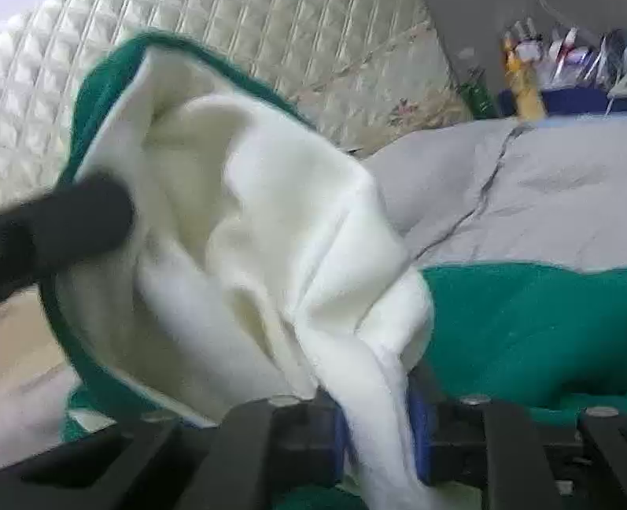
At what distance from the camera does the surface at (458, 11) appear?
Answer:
Approx. 115.5cm.
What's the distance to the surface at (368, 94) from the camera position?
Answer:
Approx. 104.3cm.
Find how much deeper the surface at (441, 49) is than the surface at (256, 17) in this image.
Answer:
Approx. 18.4cm.
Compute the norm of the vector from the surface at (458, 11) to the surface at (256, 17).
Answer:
Approx. 48.8cm.
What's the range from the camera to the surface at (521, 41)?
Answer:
Approx. 122.5cm.
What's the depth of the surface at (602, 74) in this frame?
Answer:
Approx. 104.9cm.
